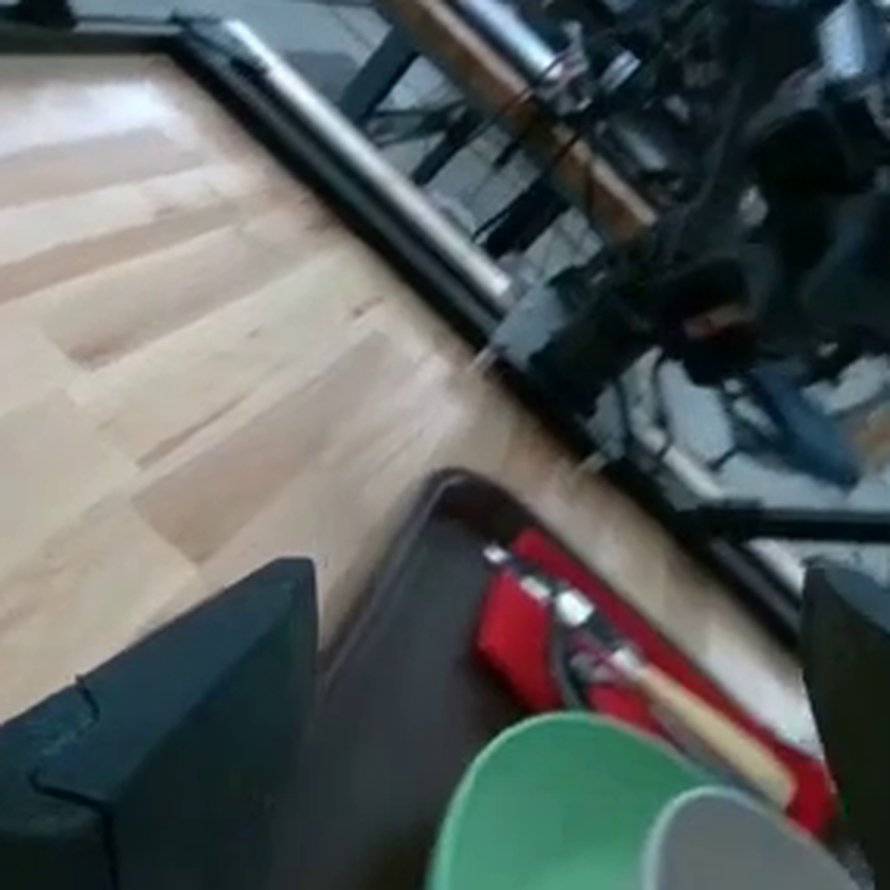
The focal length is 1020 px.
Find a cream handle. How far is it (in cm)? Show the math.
Pixel: (735, 744)
Edges: (639, 666), (792, 794)
Size in pixels = √((792 - 639)² + (794 - 666)²) = 199 px
Physical size ≈ 10.9 cm
Distance = focal length × physical size / size in pixels = 1020 × 10.9 / 199 = 55.9 cm
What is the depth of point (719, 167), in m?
0.69
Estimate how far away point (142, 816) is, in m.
0.07
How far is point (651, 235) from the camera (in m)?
0.68
